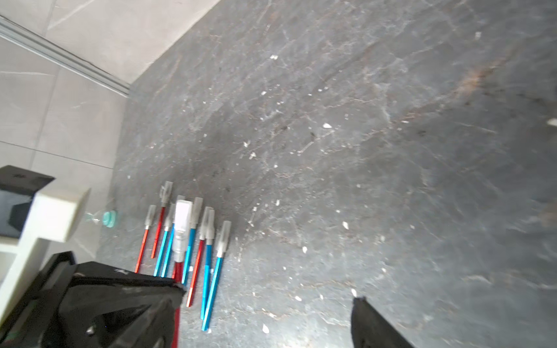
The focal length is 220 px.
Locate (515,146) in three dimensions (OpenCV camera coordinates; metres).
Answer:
(0.168, -0.018, 0.168)

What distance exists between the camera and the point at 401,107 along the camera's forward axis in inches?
8.55

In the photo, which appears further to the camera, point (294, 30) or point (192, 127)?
point (192, 127)

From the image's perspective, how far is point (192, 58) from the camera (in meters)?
0.493

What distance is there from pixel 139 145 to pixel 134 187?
0.369 feet

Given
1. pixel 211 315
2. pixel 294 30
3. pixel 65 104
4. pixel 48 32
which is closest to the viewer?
pixel 211 315

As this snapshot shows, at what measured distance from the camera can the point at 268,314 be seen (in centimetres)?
24.5

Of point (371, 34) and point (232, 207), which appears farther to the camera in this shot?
point (232, 207)

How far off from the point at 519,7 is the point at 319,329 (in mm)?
299

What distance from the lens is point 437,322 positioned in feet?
0.551

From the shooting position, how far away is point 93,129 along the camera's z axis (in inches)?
27.21

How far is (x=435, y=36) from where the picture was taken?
8.46 inches

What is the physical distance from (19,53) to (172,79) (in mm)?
475

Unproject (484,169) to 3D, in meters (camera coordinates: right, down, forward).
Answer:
(0.153, -0.003, 0.174)

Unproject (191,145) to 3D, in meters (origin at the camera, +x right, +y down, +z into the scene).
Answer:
(-0.170, -0.051, 0.416)

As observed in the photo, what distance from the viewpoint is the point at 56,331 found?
4.91 inches

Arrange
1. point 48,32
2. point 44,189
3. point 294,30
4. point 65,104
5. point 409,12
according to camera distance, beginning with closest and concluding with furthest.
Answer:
point 44,189 → point 409,12 → point 294,30 → point 48,32 → point 65,104

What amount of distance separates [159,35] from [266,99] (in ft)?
1.560

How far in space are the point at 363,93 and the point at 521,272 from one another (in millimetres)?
180

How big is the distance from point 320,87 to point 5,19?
0.871m

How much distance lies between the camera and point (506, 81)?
0.180 m

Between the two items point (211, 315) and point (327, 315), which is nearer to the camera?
point (327, 315)

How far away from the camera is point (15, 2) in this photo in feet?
1.673
